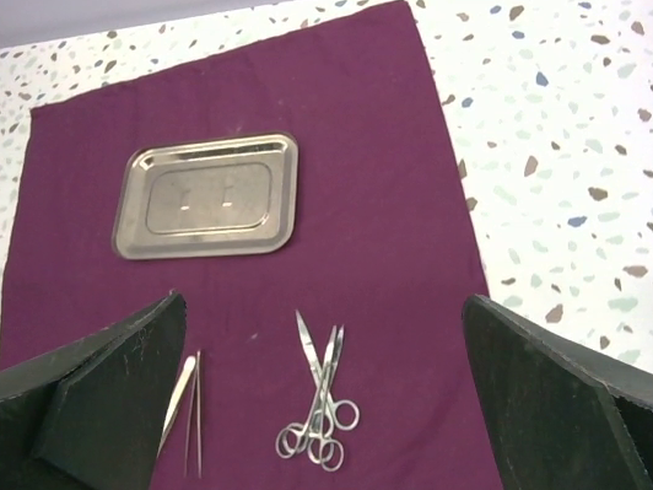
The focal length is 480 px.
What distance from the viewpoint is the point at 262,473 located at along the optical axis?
18.96 inches

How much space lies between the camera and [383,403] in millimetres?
478

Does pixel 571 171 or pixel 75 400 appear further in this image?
pixel 571 171

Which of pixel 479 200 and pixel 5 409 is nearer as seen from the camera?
pixel 5 409

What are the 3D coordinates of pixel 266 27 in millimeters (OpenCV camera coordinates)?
(-87, -318, 707)

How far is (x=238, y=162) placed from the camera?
62.6cm

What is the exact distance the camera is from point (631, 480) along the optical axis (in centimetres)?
6.8

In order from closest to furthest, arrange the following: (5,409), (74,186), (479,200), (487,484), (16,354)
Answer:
(5,409), (487,484), (479,200), (16,354), (74,186)

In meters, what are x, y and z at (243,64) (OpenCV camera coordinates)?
(-0.118, -0.257, 0.688)

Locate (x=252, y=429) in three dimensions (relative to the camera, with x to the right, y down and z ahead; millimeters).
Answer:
(-78, 192, 500)

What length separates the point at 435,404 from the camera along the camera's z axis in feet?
1.527

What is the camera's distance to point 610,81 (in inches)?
21.57

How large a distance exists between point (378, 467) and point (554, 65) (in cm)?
49.4

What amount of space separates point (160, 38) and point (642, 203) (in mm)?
700

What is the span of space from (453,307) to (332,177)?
0.212m

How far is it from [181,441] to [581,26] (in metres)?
0.670

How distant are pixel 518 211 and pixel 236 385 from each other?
357 millimetres

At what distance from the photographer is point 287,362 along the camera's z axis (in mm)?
517

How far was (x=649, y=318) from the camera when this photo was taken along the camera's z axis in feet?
1.474

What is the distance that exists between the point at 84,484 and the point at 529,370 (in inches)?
3.57

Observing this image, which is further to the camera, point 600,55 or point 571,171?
point 600,55

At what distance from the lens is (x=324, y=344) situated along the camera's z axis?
1.689ft

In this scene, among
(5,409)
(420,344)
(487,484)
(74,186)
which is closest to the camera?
(5,409)
